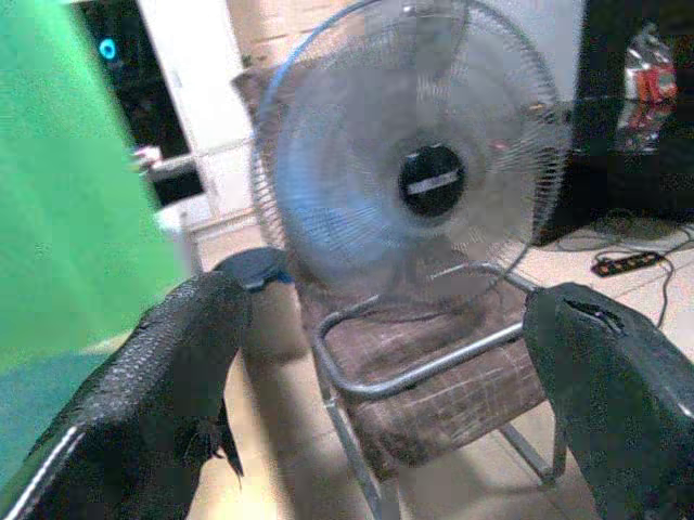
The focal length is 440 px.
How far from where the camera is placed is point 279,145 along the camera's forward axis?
1.806ft

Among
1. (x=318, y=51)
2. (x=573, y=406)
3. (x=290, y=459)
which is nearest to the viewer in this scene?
(x=573, y=406)

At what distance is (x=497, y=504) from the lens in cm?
83.9

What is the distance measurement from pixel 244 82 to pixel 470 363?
1.986 feet

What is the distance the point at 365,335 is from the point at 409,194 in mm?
286

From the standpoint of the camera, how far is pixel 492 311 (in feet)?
2.437

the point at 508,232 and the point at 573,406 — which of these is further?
the point at 508,232

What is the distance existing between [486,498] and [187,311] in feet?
3.101

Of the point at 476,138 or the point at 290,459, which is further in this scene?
the point at 290,459

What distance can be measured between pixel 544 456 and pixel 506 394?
354 mm

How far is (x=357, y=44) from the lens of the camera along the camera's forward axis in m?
0.519

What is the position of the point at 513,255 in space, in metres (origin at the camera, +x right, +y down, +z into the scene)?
(0.254, -0.007, 0.688)

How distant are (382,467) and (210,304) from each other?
652 millimetres

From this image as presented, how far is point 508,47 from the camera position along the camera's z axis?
53.4 centimetres

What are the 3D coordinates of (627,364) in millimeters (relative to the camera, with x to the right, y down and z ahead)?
(44, 17, 69)

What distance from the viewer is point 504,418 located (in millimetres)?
667

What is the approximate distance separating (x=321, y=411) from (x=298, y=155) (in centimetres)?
75.5

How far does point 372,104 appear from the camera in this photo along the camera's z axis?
536 millimetres

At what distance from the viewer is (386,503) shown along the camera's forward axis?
0.756 meters

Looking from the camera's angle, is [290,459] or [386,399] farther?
[290,459]

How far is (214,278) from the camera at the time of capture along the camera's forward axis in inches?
3.61

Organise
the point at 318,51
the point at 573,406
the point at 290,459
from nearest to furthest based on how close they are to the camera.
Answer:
the point at 573,406 < the point at 318,51 < the point at 290,459

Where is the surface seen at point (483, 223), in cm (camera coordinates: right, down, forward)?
(19.5, -5.3, 64.9)
